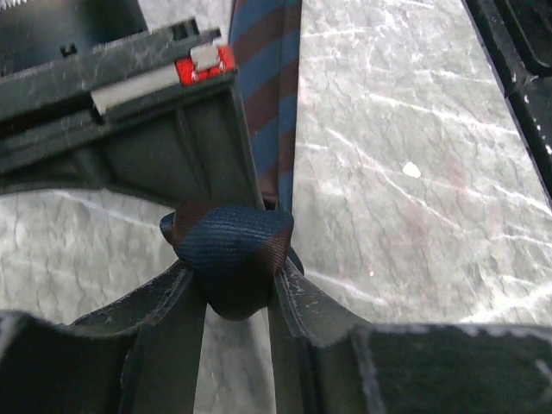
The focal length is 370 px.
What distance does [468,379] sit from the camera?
0.032 metres

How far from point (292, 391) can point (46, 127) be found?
0.111 m

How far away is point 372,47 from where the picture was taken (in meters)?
0.264

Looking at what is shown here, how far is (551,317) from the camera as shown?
190 millimetres

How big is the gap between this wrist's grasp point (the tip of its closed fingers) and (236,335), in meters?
0.053

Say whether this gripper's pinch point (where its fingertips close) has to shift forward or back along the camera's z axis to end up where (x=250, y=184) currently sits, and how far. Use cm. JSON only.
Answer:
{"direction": "forward", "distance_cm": 2.2}

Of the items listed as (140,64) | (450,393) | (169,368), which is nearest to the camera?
(450,393)

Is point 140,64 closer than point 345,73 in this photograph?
Yes

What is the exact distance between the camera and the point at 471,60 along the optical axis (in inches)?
10.31

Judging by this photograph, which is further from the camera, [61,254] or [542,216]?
[542,216]

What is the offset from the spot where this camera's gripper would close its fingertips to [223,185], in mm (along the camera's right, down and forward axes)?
(-8, -28, 18)

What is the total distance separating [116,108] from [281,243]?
7.0cm

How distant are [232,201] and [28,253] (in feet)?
0.384

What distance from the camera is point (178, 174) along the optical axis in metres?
0.155

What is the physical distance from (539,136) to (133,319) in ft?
0.850

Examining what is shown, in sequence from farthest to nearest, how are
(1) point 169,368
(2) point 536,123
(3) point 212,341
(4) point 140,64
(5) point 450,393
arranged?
1. (2) point 536,123
2. (3) point 212,341
3. (4) point 140,64
4. (1) point 169,368
5. (5) point 450,393

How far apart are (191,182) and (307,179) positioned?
7.9 cm

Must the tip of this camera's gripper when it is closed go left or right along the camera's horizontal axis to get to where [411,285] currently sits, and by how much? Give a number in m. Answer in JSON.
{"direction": "right", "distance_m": 0.084}

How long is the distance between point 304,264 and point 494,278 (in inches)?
3.86

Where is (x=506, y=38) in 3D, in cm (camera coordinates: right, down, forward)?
(16.2, -11.9, 27.0)

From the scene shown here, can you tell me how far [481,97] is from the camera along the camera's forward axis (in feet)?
0.814

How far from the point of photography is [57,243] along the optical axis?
19.4cm

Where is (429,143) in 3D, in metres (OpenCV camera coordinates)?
(0.092, -0.038, 0.231)

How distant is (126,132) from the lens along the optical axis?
0.448 ft

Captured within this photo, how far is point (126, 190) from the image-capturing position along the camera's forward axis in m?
0.144

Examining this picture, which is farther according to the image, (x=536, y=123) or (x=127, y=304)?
(x=536, y=123)

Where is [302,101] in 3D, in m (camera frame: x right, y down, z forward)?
(0.017, -0.068, 0.241)
